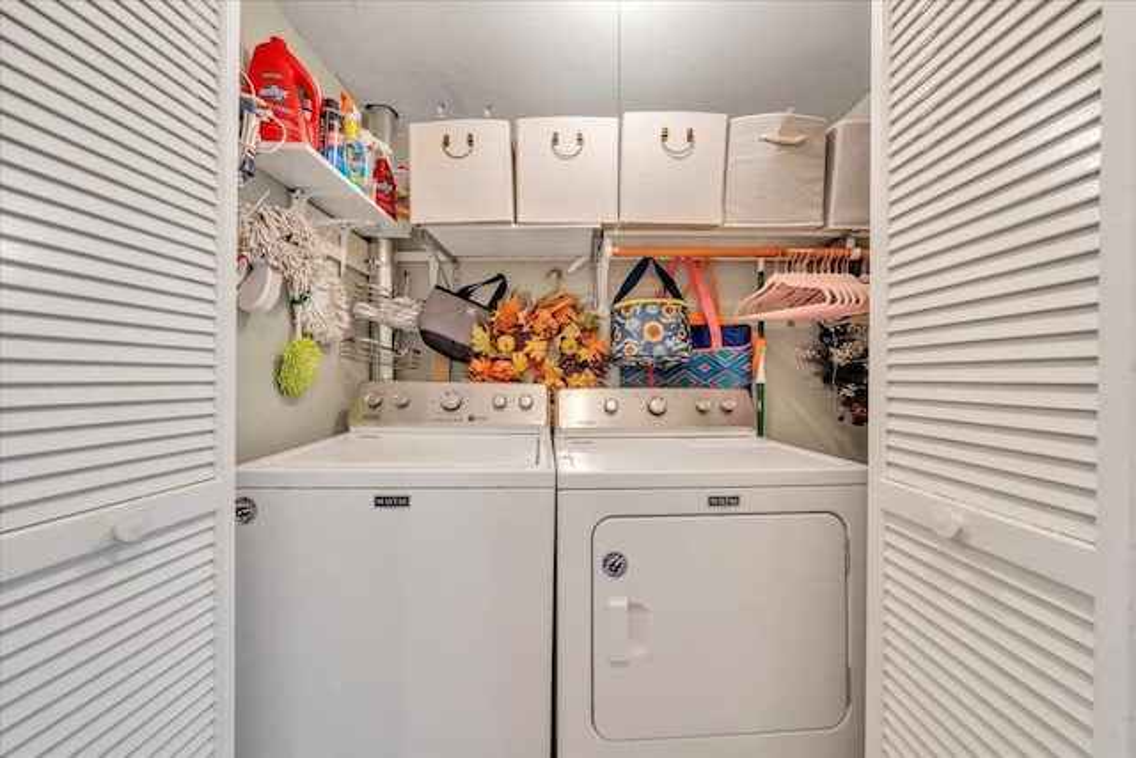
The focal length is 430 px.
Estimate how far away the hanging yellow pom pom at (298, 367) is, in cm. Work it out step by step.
Endpoints: (306, 336), (289, 399)
Physical size ≈ 22.6 cm
Size in pixels = √((306 - 289)² + (399 - 336)²) = 65 px
Distance from the camera = focal length × physical size / size in pixels = 430 × 22.6 / 65 = 149.5 cm
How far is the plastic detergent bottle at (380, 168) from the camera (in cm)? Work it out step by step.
Endpoints: (364, 130), (397, 218)
Physical size ≈ 38.1 cm
Size in pixels = √((397 - 364)² + (218 - 130)²) = 94 px
Distance from the camera = focal length × physical size / size in pixels = 430 × 38.1 / 94 = 174.3 cm
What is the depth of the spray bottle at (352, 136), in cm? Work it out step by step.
Endpoints: (350, 95), (356, 184)
Physical size ≈ 31.3 cm
Size in pixels = √((356 - 350)² + (184 - 95)²) = 89 px
Distance from the camera = focal length × physical size / size in pixels = 430 × 31.3 / 89 = 151.2 cm
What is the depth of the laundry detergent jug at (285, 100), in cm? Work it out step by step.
Endpoints: (273, 36), (296, 142)
Physical size ≈ 31.1 cm
Size in pixels = √((296 - 273)² + (142 - 36)²) = 108 px
Distance from the camera = focal length × physical size / size in pixels = 430 × 31.1 / 108 = 123.8 cm
